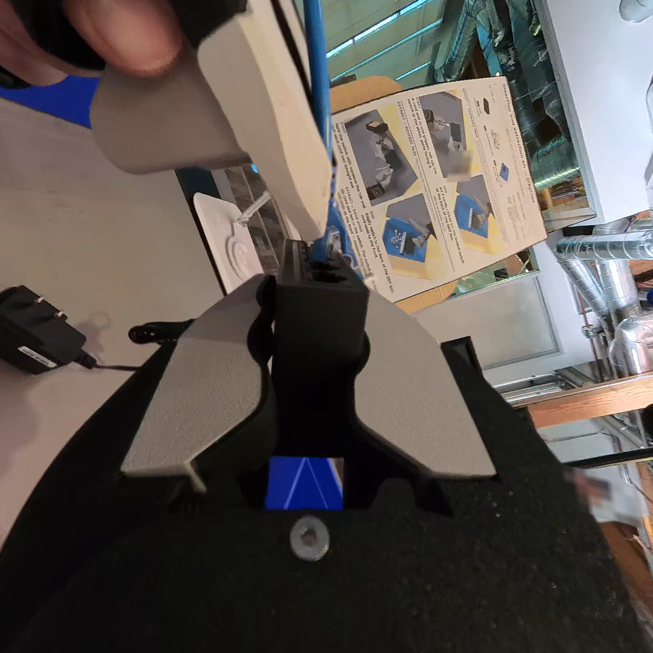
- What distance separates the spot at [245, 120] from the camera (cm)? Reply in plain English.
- Looking through the camera, the spot at [245, 120] is about 7.6cm away.
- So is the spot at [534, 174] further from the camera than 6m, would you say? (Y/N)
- N
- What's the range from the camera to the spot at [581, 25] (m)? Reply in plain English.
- The spot at [581, 25] appears at a camera distance of 2.142m.
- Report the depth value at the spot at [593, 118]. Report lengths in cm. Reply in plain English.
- The spot at [593, 118] is at a depth of 225.8cm.
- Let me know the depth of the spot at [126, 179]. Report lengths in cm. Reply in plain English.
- In camera coordinates, the spot at [126, 179] has a depth of 35.9cm.
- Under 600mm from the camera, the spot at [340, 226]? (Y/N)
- Y
